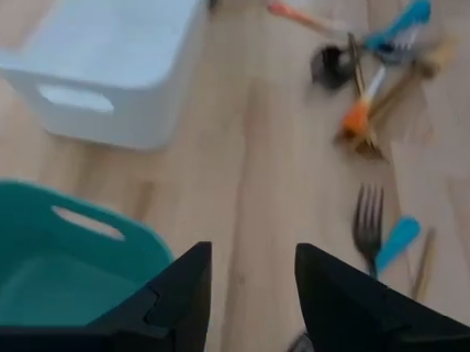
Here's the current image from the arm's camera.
In the photo, does the blue handle @ (407, 228) appear to the left of the hand? Answer yes or no.
No.

Give me the range from the camera to the blue handle @ (407, 228). (Unit: millimetres) Digits only.
291

